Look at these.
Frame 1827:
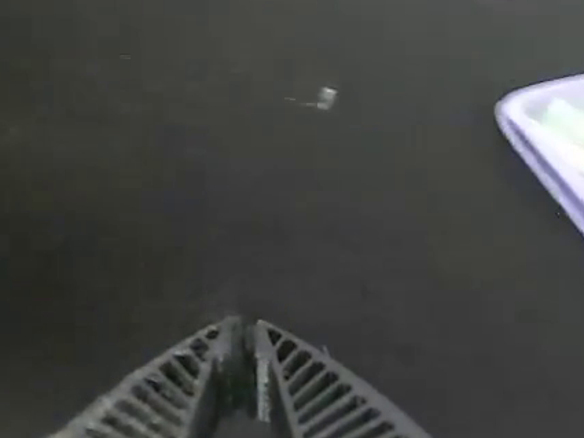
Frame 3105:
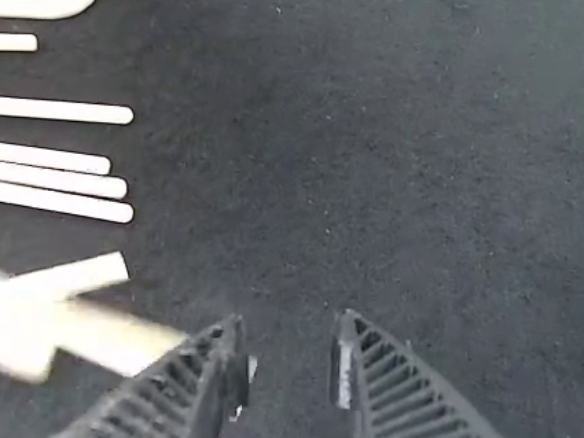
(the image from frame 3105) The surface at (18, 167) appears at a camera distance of 8 inches.
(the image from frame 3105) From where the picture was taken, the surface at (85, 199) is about 8 inches away.
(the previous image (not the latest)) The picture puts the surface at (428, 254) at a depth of 12 inches.
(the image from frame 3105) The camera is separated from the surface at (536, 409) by 8 inches.
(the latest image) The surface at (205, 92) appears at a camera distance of 9 inches.
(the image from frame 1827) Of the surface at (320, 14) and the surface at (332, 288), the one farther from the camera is the surface at (320, 14).
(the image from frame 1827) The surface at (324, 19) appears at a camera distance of 15 inches.
